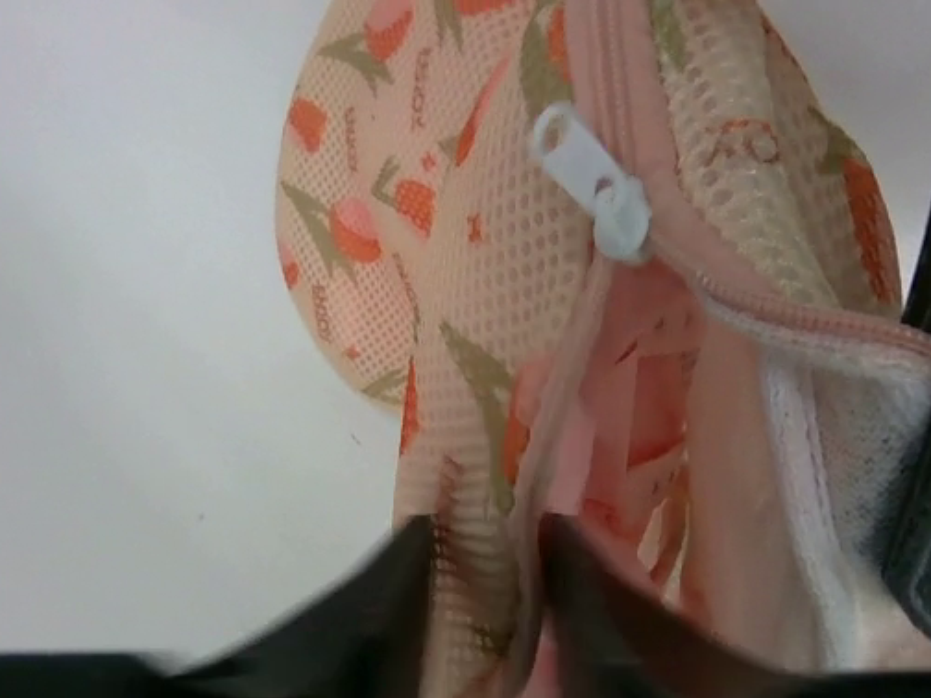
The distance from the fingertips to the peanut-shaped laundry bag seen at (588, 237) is 6.6 centimeters.
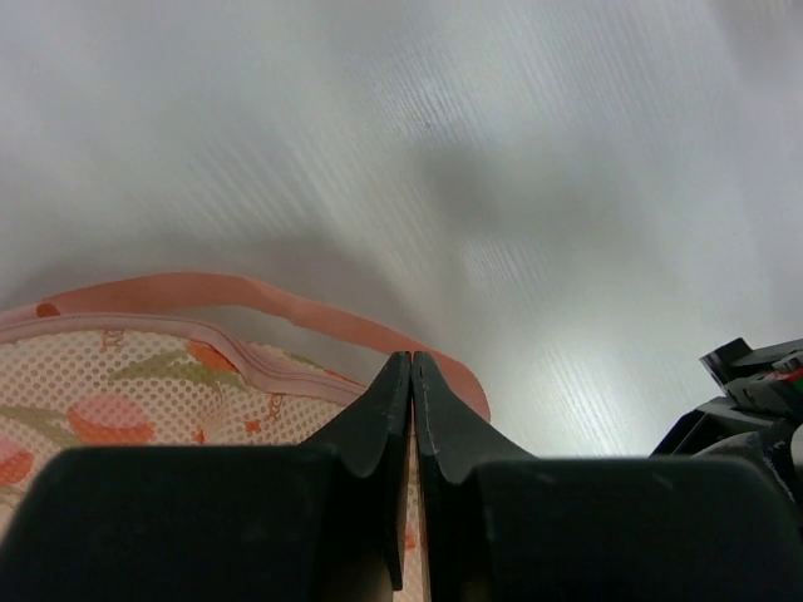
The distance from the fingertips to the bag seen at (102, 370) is 12.2 centimeters.
